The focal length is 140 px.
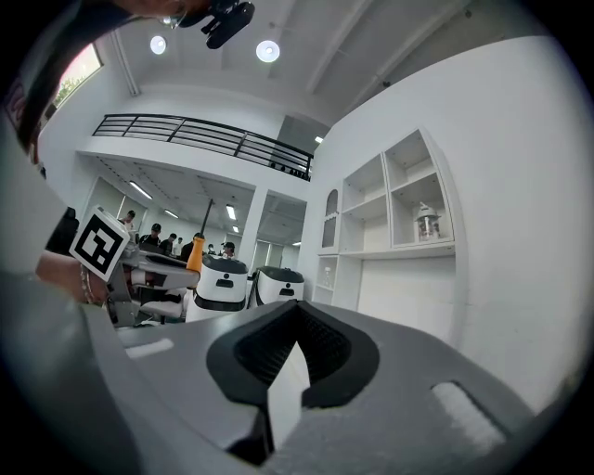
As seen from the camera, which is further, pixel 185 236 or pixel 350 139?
pixel 185 236

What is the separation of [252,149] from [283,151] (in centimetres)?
61.7

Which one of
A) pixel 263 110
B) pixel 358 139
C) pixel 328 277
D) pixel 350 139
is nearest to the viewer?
pixel 328 277

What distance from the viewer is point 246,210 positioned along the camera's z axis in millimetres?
3727

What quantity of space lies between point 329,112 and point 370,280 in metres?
4.366

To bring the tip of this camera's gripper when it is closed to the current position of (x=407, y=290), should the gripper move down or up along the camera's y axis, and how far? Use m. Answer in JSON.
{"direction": "down", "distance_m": 0.266}

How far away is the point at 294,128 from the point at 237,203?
2563 mm

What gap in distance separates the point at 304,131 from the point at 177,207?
5.120 m

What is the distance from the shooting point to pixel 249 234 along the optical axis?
2.052m

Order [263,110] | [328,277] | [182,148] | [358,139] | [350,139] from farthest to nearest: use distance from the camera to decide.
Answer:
1. [263,110]
2. [182,148]
3. [350,139]
4. [358,139]
5. [328,277]

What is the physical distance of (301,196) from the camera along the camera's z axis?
8.054 ft

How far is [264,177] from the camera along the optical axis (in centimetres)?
225.5

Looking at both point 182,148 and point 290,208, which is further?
point 290,208

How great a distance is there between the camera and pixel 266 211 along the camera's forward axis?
3476 millimetres

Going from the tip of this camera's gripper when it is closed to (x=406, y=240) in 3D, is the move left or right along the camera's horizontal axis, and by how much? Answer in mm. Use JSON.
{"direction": "right", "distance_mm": 582}

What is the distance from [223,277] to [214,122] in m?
2.961

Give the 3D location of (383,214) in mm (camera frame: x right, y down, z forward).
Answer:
(604, -134, 894)

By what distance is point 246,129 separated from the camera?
264.5 cm

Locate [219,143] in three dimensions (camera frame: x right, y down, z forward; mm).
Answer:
(-1498, -1730, 2204)

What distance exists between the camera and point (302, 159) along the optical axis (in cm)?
278.9

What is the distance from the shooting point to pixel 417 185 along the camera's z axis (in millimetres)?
531

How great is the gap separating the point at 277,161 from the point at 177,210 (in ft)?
15.900

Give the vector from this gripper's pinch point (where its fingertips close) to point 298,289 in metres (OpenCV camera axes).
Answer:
(0.012, 0.562, 1.365)

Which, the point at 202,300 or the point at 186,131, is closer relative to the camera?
the point at 202,300

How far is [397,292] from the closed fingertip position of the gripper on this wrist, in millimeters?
882

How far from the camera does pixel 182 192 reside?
3.076 metres

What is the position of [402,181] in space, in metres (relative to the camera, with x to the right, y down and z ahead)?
(0.650, -0.327, 0.727)
